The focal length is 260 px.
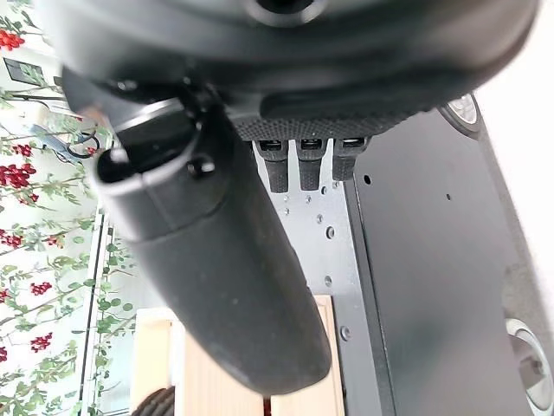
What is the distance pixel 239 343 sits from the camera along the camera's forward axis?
7.8cm

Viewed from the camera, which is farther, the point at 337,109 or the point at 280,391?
the point at 280,391

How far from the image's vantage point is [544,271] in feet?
1.30

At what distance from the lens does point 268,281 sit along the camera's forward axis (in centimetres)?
7.6

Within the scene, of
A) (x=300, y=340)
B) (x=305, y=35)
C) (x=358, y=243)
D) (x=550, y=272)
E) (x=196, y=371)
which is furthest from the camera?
(x=550, y=272)

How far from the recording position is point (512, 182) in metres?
0.44

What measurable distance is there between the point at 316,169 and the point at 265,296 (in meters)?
0.10

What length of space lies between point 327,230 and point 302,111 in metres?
0.22

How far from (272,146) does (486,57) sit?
8.1 cm

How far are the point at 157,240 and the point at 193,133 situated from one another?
2.6 centimetres

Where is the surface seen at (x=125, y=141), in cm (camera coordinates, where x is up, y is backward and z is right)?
(1.5, -5.4, -3.1)

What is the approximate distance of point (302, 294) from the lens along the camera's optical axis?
8.9 cm

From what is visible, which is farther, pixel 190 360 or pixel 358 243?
pixel 358 243

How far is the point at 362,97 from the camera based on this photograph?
58 millimetres

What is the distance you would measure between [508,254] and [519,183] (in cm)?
12.1

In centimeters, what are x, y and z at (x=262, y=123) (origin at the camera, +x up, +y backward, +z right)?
(2.5, -7.0, -0.4)

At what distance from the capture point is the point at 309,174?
0.532 feet

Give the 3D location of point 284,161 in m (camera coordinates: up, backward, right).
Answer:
(0.030, -0.143, 0.004)

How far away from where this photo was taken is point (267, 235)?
73mm

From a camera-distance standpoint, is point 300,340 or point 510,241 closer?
point 300,340

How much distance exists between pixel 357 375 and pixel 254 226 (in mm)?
221

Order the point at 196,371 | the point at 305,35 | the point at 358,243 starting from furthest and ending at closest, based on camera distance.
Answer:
the point at 358,243, the point at 196,371, the point at 305,35

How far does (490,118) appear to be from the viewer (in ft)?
1.57
